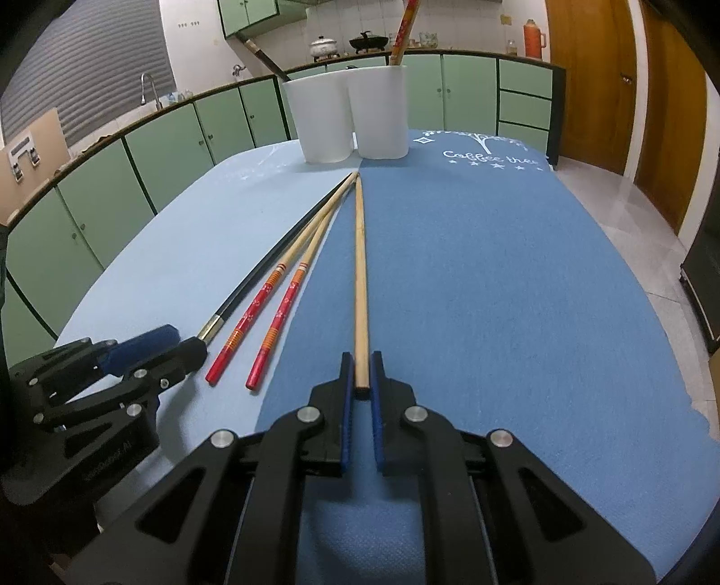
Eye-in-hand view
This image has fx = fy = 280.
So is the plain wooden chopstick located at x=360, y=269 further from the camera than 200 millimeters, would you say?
no
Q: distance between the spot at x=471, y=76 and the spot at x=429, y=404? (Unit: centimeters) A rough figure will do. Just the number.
194
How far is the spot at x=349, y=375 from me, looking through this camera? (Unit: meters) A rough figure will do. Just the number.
0.10
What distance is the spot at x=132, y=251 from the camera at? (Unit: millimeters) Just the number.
267
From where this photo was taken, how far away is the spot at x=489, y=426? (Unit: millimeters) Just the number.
96
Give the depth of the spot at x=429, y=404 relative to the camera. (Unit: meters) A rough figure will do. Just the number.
0.11
